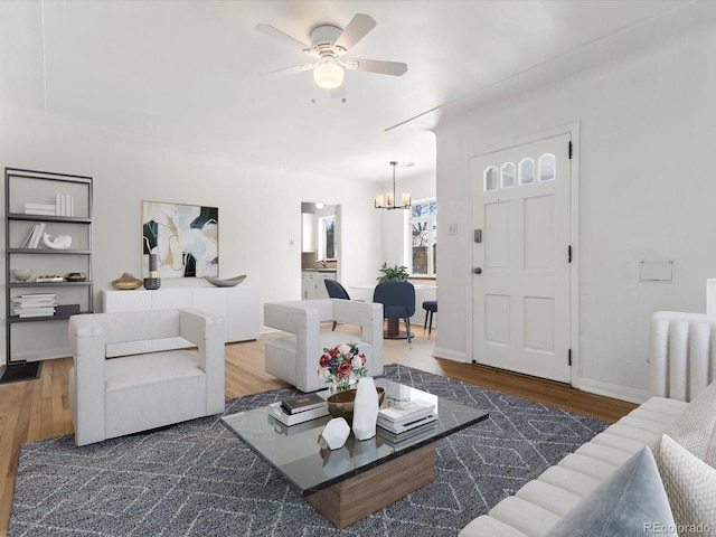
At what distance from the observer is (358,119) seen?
4.39 metres

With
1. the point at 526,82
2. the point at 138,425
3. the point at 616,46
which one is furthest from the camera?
the point at 526,82

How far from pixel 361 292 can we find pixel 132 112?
4.66 m

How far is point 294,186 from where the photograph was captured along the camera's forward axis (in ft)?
21.9

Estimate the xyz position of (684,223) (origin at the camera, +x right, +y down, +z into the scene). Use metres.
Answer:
(2.28, -0.32, 2.86)

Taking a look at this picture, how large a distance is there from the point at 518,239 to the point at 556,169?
70cm

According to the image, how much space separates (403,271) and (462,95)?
9.49 ft

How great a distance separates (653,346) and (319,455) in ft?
5.79

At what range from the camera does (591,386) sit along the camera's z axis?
11.0 feet

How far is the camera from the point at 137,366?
2670 millimetres

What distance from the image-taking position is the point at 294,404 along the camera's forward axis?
192 cm

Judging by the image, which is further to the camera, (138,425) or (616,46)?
(616,46)

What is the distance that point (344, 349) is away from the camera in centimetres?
193

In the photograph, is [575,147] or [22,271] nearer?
[575,147]

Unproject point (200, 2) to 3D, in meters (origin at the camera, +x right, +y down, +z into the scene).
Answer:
(-0.93, -1.57, 2.41)

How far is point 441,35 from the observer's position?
276 centimetres

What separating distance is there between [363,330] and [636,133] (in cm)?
266

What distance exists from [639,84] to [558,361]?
228 cm

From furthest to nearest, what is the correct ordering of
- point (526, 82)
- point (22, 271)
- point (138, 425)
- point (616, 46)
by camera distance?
point (22, 271)
point (526, 82)
point (616, 46)
point (138, 425)

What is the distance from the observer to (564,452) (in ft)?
7.33

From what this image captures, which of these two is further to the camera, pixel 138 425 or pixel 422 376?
pixel 422 376

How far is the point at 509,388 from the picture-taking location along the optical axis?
11.2 feet

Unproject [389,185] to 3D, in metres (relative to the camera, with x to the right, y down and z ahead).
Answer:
(0.59, -1.55, 7.61)
